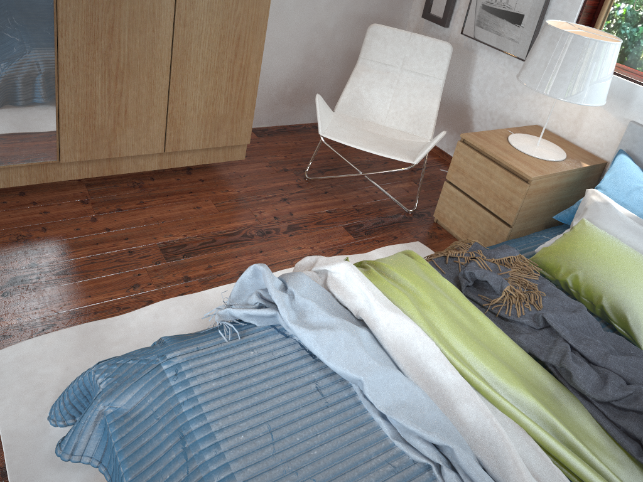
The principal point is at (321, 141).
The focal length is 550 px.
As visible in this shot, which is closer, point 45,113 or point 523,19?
point 45,113

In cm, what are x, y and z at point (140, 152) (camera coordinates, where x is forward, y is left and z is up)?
(246, 81, -5)

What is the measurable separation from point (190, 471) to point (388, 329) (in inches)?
24.5

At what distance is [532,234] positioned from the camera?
8.22 ft

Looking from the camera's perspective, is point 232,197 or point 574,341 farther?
point 232,197

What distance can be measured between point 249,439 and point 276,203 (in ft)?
5.01

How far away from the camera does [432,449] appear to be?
1.27 m

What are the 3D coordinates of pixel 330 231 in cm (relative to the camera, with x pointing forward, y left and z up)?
(261, -4, -43)

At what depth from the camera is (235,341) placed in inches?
59.6

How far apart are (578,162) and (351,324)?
1617 millimetres

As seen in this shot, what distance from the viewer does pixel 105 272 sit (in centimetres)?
208

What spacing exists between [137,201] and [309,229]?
0.81 meters

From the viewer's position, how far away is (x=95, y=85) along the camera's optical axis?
2.21m

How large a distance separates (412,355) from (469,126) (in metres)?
2.12

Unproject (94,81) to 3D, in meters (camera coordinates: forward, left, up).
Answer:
(2.20, 0.91, 0.24)

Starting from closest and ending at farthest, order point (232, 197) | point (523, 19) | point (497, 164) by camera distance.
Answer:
point (497, 164), point (232, 197), point (523, 19)

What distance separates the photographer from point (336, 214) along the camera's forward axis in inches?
108

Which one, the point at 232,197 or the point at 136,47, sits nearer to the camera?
the point at 136,47

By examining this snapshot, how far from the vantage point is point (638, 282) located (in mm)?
1850

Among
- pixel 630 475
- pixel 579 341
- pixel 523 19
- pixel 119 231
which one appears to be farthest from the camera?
pixel 523 19

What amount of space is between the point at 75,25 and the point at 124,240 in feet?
2.88

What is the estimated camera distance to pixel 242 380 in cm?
140

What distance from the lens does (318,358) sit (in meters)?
1.51
